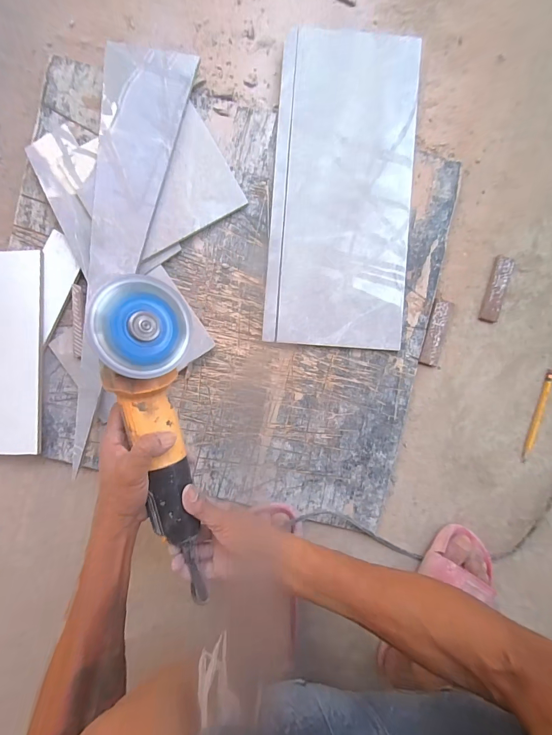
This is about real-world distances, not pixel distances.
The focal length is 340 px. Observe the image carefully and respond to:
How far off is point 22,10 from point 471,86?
68.3cm

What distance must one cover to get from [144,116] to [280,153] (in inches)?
7.51

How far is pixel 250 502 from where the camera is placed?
51.3cm

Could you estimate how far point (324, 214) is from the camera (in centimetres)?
49.1

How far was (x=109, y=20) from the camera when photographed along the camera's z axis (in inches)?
20.03

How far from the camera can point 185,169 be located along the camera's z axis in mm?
482

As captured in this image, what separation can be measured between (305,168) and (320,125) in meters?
0.065

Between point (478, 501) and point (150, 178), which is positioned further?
point (478, 501)

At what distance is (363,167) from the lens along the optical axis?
487 millimetres

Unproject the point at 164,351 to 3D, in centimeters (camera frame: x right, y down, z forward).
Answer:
(-11.1, -1.6, 34.0)

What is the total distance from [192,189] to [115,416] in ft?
1.085

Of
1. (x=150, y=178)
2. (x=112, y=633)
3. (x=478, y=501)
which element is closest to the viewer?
(x=112, y=633)

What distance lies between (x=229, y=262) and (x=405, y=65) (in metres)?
0.382

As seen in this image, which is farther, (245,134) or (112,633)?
(245,134)

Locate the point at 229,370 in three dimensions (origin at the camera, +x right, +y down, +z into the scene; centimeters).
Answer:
(-7.0, 0.4, 50.8)

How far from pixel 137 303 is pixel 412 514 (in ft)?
1.535

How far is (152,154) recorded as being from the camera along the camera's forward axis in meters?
0.468

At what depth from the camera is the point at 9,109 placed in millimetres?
513

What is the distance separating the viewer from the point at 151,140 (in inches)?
18.42

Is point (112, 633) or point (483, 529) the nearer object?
point (112, 633)

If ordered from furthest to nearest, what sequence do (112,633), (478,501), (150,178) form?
1. (478,501)
2. (150,178)
3. (112,633)

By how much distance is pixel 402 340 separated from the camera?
1.663ft

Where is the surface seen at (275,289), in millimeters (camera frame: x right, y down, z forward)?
(0, -113, 491)
